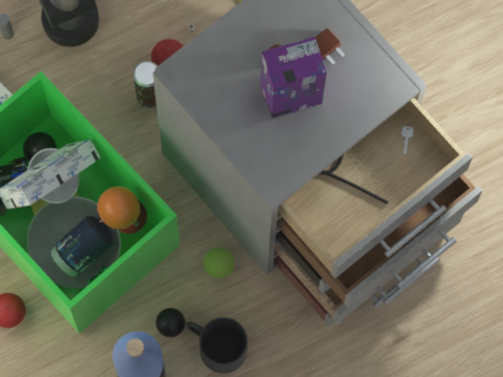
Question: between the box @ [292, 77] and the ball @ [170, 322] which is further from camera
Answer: The ball.

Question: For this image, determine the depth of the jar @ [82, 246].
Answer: 11.8 feet.

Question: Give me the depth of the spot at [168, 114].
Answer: 11.2 feet.

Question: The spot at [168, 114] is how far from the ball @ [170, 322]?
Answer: 1.4 feet.

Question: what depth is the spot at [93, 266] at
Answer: 12.0 feet.

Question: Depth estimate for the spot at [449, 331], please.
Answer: 12.0 feet.

